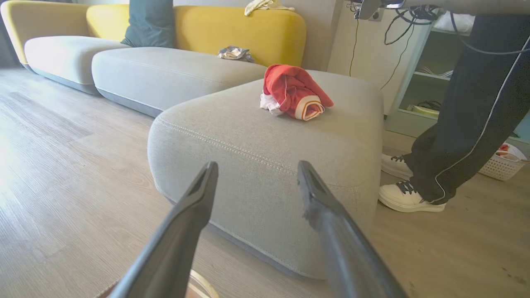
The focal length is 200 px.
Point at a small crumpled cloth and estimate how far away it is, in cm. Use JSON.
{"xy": [235, 53], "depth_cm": 116.0}
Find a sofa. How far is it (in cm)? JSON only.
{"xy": [240, 33], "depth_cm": 128.5}
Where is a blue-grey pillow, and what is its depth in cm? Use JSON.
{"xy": [151, 22], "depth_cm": 140.7}
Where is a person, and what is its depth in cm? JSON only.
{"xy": [468, 107], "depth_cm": 56.4}
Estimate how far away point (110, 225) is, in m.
0.59
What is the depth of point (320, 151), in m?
0.40
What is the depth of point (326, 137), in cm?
43.4
